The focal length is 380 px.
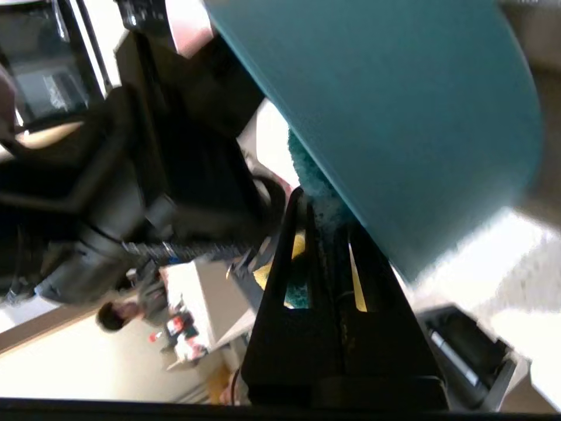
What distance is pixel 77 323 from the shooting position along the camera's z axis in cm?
295.1

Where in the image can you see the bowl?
(409, 116)

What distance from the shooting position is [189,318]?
1702 millimetres

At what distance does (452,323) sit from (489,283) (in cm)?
53.7

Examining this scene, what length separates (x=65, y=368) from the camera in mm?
2990

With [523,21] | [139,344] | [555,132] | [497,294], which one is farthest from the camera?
[139,344]

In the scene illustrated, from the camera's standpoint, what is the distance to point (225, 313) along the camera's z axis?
1.612m

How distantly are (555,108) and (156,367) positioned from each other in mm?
3663

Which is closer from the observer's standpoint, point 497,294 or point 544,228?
point 544,228

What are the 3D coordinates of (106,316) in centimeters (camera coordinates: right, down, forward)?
(-116.7, 70.2, 253.4)

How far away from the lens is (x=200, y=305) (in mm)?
1568

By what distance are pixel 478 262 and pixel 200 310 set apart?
1.475 m

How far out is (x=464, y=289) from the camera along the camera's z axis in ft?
0.854

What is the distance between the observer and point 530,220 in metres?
0.201

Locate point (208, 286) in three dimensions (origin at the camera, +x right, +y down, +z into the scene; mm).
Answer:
(-295, 308, 1542)

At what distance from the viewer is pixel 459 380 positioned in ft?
1.620

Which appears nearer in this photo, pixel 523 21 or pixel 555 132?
pixel 555 132

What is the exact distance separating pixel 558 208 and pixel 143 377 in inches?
146.99
